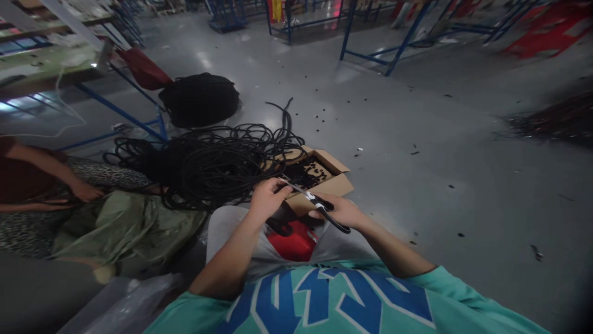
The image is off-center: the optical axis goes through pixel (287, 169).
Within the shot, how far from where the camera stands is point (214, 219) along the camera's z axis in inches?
16.88

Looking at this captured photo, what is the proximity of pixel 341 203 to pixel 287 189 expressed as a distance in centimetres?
11.4

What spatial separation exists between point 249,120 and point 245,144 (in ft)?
1.374

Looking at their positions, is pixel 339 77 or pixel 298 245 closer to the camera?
pixel 298 245

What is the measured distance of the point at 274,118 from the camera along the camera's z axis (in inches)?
58.34

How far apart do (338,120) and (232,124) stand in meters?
1.044

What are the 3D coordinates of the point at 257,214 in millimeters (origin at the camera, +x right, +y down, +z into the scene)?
(-54, 107, 261)

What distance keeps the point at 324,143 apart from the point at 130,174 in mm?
1356

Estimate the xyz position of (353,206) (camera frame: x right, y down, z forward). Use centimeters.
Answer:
(13.0, 9.9, 28.9)

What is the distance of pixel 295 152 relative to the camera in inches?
43.22

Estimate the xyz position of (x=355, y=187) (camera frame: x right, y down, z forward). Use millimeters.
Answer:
(479, 174, 1036)

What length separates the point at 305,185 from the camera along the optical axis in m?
1.003

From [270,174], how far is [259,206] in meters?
0.686

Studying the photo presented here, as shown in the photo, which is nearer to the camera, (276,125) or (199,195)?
(199,195)

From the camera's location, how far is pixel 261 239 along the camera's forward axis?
0.422 meters

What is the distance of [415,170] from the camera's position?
1.085m

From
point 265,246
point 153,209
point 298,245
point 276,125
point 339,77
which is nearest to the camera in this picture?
point 265,246

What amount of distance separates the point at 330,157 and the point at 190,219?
1.121 m

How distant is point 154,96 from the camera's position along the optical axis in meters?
1.501

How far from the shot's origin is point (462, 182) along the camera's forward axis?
1029 mm

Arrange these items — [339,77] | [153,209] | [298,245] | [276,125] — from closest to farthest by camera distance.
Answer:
1. [298,245]
2. [153,209]
3. [276,125]
4. [339,77]

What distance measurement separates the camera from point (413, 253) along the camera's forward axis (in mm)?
240
